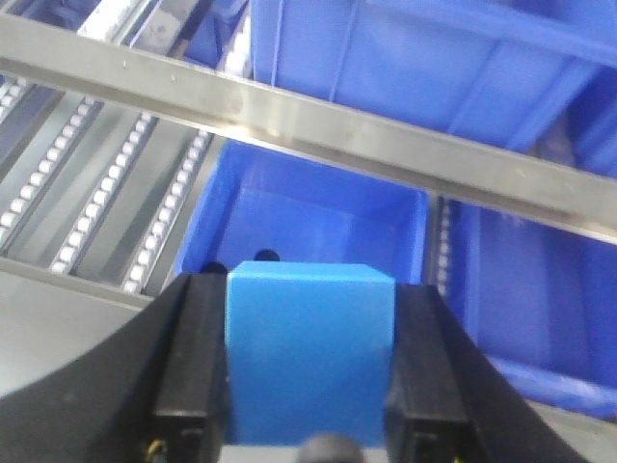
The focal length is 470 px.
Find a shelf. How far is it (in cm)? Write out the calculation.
Pixel: (318, 124)
Edges: (301, 155), (316, 99)
Size in pixels = √((316 − 301)² + (155 − 99)²) = 58 px
Physical size ≈ 6.9 cm
Distance = focal length × physical size ÷ size in pixels = 470 × 6.9 ÷ 58 = 55.9 cm
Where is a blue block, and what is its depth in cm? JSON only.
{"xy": [308, 367], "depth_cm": 9.8}
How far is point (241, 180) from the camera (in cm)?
99.0
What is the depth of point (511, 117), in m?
0.510
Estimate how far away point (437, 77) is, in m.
0.483
